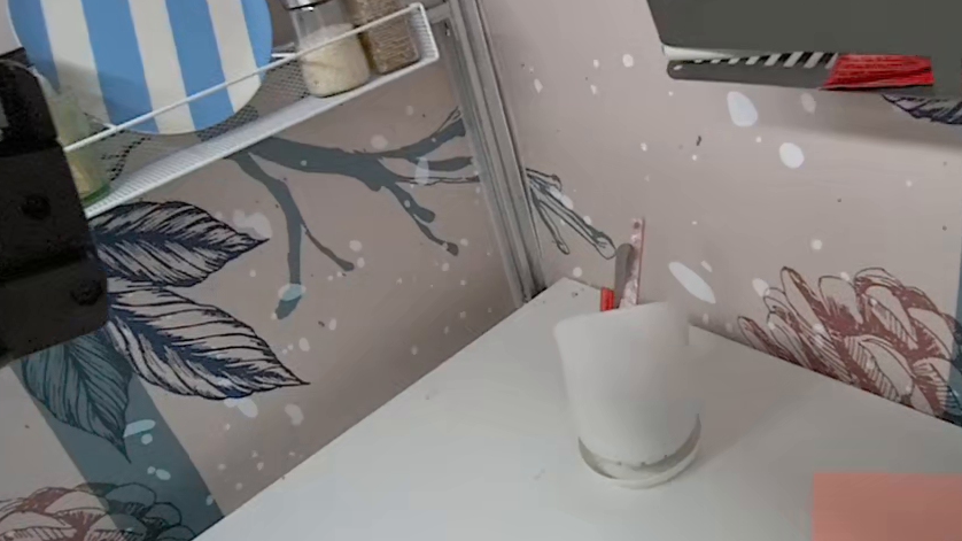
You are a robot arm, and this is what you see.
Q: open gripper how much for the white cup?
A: 0.107 metres, roughly.
